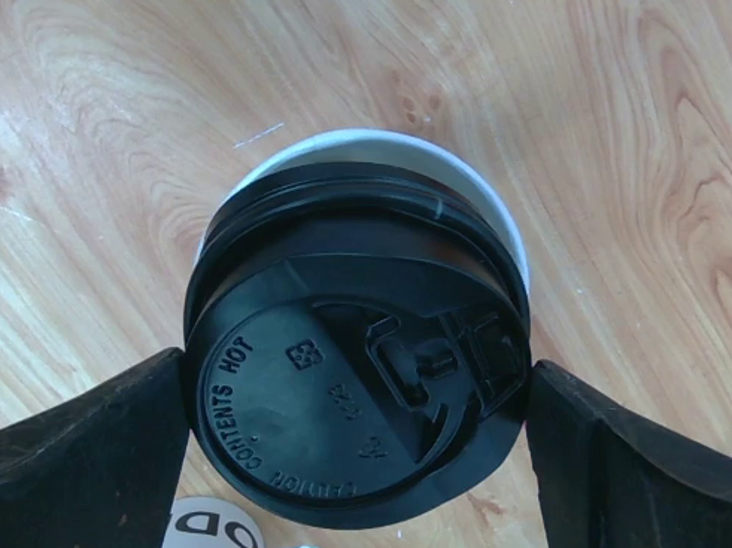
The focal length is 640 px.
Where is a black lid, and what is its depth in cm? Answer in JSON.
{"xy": [355, 364], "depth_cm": 13.2}
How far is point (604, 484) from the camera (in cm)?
9.0
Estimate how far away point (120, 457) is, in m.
0.106
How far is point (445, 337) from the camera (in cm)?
13.1
